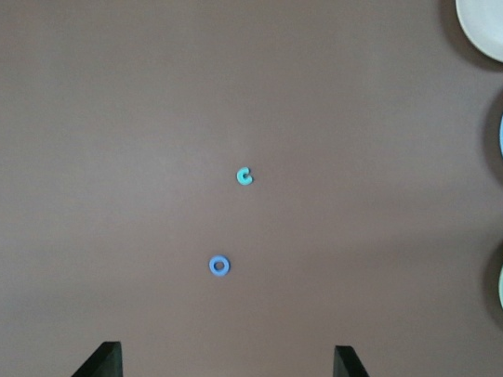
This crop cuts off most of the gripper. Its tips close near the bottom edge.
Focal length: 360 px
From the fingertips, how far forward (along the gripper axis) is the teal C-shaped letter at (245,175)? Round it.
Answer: To be level with the teal C-shaped letter at (245,175), the gripper must still advance 42 centimeters.
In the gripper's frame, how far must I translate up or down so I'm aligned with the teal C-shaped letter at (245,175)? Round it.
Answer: The up/down offset of the teal C-shaped letter at (245,175) from the tool axis, in the gripper's frame, is 11 centimeters up.
